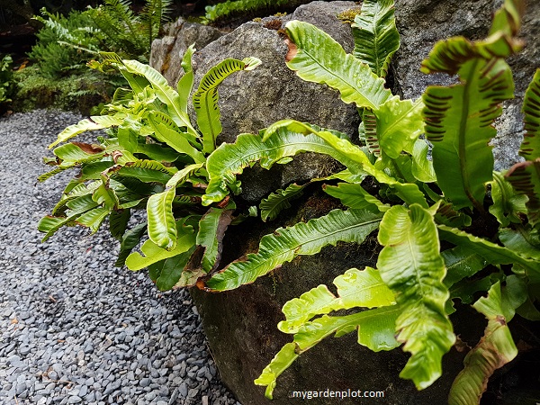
The real width of the plant growing in crevice located at (148,171) is roughly 467 millimeters.
The depth of the plant growing in crevice located at (148,171) is 1179 millimeters.
Looking through the camera, the wavy-edged leaf located at (417,289) is about 764 millimeters away.
